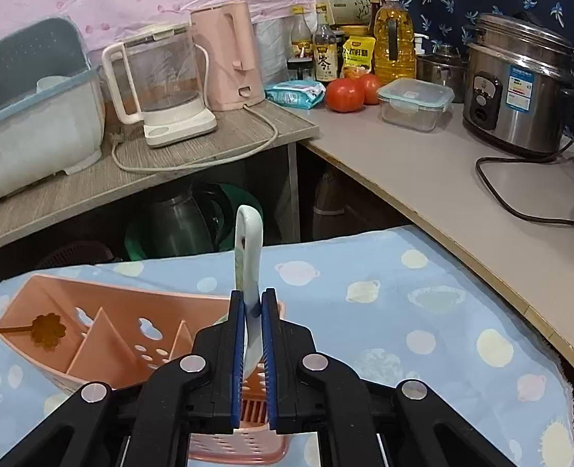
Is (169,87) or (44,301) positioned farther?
(169,87)

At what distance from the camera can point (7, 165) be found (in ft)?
1.333

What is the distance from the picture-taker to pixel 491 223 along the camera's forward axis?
365mm

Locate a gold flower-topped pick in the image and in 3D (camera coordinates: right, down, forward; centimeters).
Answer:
(46, 330), at (-17.6, 7.5, 17.9)

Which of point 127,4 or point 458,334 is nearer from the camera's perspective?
point 458,334

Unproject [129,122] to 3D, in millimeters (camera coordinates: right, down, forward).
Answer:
(-314, -225, 561)

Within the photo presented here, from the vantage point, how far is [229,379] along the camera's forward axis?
0.073 metres

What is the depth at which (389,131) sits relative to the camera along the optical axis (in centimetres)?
59.7

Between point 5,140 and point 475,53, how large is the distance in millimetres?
892

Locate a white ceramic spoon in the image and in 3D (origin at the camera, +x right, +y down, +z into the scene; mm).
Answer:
(249, 257), at (-13, 8, 109)

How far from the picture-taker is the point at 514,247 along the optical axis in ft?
1.082

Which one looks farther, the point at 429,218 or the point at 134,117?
the point at 134,117

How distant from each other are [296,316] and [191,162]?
11.96 inches

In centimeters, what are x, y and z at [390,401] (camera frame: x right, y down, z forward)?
(2.7, 4.2, 7.0)

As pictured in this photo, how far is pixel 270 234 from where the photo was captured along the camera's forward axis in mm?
843

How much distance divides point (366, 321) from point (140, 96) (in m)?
0.575

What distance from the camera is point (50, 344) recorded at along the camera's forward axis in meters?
0.179

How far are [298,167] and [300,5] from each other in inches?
20.90

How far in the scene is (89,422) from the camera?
0.160ft
